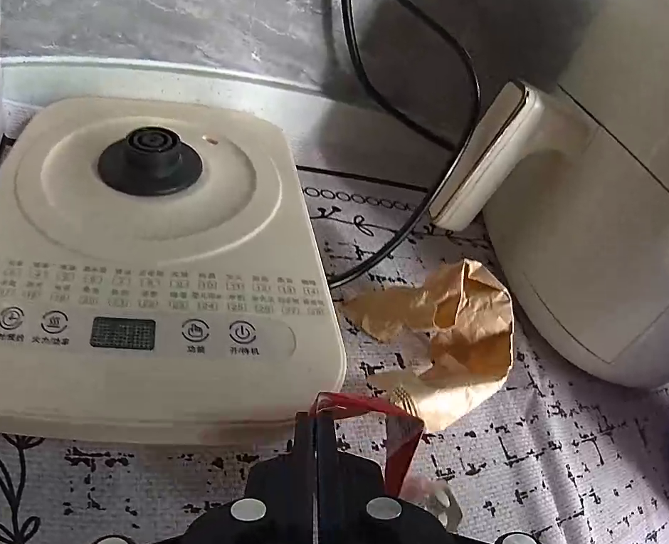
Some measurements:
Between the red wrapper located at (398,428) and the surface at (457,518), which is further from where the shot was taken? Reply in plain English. Looks like the surface at (457,518).
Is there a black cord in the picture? Yes, a black cord runs behind and beside the cream appliance base.
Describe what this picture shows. A gripper holds something red beside a cream appliance base, with crumpled brown paper, a black cord and a large pale appliance with a handle on a patterned cloth.
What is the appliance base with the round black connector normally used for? Powering and heating an electric kettle
